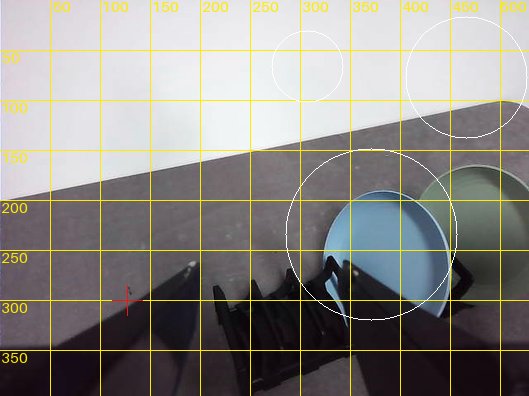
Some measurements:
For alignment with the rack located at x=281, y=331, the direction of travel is right.
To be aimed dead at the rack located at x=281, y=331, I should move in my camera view down.
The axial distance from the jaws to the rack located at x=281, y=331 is 304 mm.
